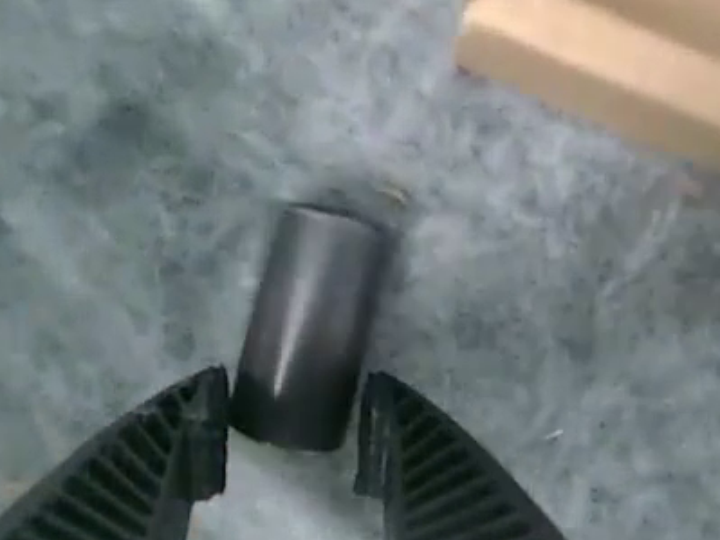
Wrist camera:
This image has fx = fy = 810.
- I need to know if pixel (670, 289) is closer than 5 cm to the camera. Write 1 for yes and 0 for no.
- 0
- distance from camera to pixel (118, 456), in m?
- That's 0.106 m.
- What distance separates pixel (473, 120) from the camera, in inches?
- 4.9 in.
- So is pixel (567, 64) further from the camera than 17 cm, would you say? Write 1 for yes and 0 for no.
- 0
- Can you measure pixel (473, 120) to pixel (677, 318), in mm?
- It comes to 42 mm.
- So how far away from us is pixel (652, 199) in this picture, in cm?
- Approximately 12.2 cm.
